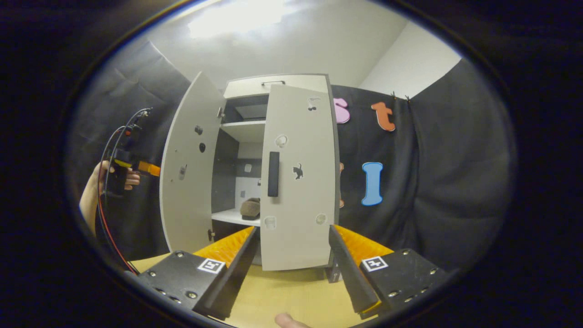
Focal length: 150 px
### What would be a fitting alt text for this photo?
A fisheye view of a pale cabinet with one door open, with gripper jaws in the foreground.

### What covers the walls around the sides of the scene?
Dark black fabric hangs around the sides of the scene.

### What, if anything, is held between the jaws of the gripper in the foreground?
Nothing appears to be held between the jaws, which are spread apart.

### farther from camera: the point at 250,207 or pixel 244,146?
pixel 244,146

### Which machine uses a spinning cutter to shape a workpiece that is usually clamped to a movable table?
A milling machine

